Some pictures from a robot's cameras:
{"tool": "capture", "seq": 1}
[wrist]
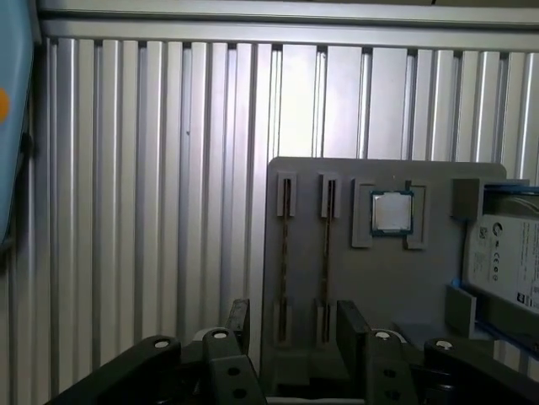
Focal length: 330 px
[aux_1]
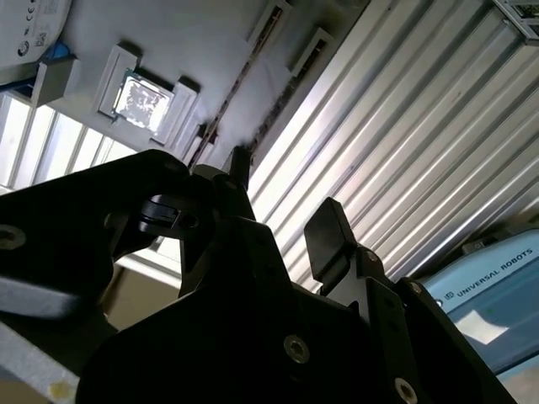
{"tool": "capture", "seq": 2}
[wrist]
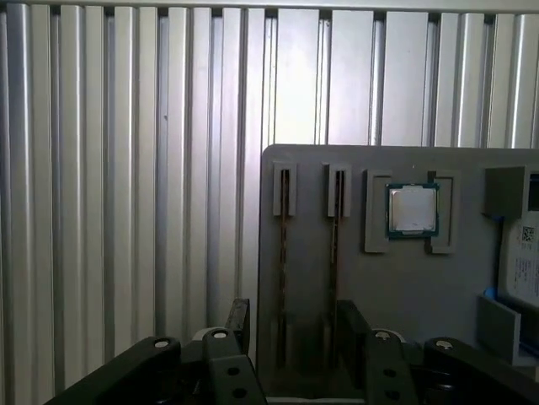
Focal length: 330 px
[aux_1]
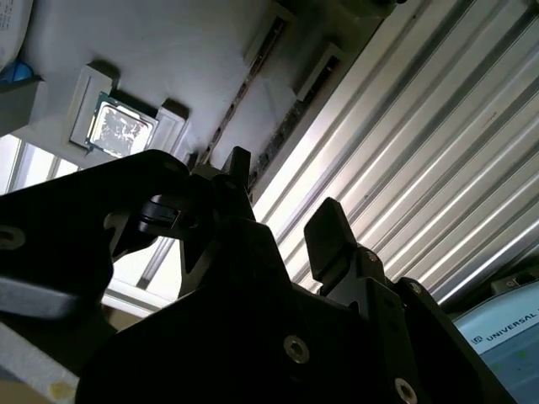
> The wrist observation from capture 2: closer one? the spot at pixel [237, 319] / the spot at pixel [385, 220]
the spot at pixel [237, 319]
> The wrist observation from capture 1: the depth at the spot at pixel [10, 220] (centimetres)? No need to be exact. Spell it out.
thirty centimetres
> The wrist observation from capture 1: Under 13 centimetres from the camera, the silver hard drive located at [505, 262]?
no
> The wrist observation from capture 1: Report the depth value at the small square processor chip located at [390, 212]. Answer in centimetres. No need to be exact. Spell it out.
twenty-eight centimetres
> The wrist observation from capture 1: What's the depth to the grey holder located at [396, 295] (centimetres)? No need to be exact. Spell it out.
twenty-nine centimetres
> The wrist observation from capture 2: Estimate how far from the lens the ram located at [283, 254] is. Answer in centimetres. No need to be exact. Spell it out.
twenty-four centimetres
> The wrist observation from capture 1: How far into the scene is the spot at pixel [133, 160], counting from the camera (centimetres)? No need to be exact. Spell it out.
thirty centimetres
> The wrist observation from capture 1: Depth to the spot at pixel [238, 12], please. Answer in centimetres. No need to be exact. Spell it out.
twenty-eight centimetres
